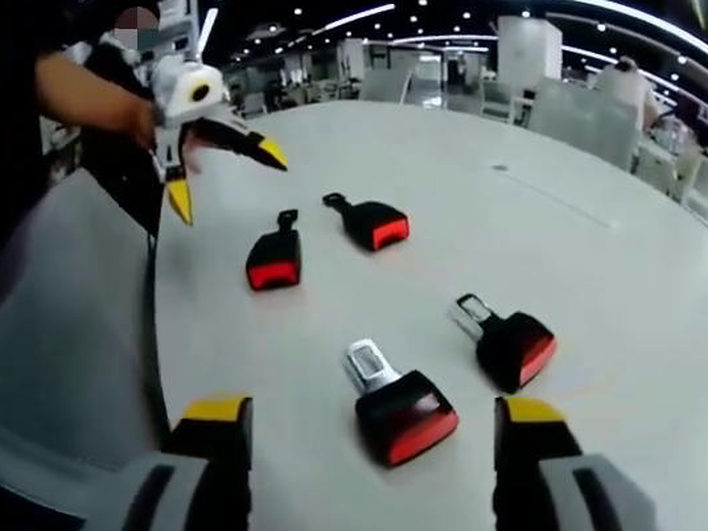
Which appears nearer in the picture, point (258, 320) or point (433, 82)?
point (258, 320)

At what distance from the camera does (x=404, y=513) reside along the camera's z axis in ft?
0.36

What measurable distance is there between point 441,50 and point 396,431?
655.5cm

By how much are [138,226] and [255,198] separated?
0.22 m

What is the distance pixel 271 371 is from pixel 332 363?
0.154ft

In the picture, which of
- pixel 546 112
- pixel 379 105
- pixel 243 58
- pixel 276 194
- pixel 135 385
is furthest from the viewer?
pixel 243 58

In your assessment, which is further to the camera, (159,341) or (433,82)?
(433,82)

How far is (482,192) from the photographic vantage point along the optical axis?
396 millimetres

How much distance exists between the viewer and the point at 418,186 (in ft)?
1.37

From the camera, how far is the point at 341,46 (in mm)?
4667

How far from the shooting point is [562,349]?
0.580 feet

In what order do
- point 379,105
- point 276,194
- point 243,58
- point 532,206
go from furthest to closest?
1. point 243,58
2. point 379,105
3. point 276,194
4. point 532,206

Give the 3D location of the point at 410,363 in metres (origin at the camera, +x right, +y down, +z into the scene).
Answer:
(0.040, 0.071, 0.190)

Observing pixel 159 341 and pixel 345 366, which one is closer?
pixel 345 366

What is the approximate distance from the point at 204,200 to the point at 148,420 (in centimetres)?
42.5

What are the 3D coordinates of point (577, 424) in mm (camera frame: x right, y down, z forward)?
(160, 112, 126)

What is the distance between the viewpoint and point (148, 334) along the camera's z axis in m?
0.25

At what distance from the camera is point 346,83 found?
4472 mm

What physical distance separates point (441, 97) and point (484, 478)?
612.1cm

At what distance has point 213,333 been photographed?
0.22 metres

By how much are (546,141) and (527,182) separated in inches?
20.08

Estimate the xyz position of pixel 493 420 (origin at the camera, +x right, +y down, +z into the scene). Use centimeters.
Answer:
(9.2, 10.2, 14.7)

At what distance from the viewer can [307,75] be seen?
5015mm
